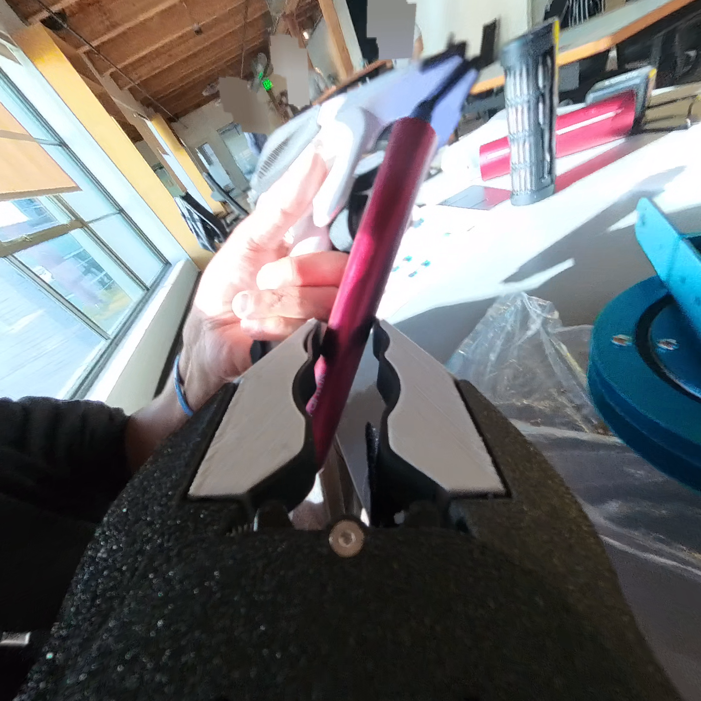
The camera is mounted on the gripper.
Next, the distance between the white table at (x=474, y=242) and the red tube at (x=592, y=129). A rough figure will do.
Answer: about 0.26 m
Measure the spot at (x=15, y=42) to the spot at (x=570, y=184), straight line. A rough figure will do.
Answer: about 5.44 m
what depth is the red tube at (x=592, y=129) at
A rough figure will do.
Answer: about 0.43 m
Distance of the white table at (x=474, y=242) from the lens? A rough figure will do.
Answer: about 0.40 m
How much more depth does the spot at (x=15, y=42) have than the spot at (x=375, y=96)? A rough figure will do.
Answer: about 2.90 m
How far does the spot at (x=250, y=3) lie from the point of view of this shot? A rough figure will do.
Answer: about 4.86 m
